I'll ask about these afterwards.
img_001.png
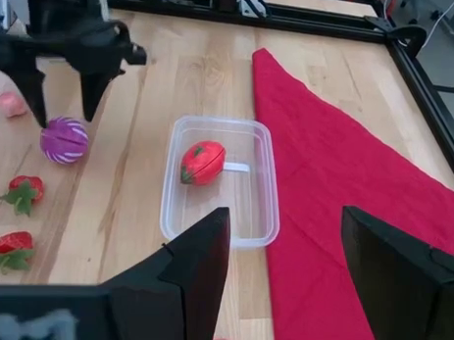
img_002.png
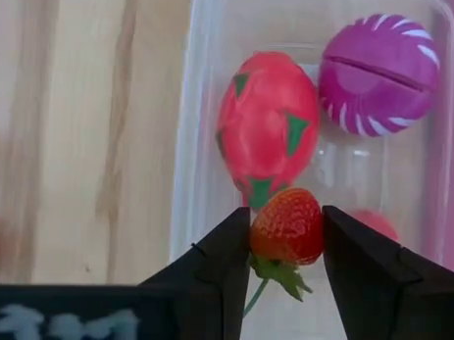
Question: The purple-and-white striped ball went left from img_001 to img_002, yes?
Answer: no

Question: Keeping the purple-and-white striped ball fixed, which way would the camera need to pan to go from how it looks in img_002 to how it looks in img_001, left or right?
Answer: right

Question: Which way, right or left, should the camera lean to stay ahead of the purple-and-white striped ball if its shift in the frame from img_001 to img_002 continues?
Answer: right

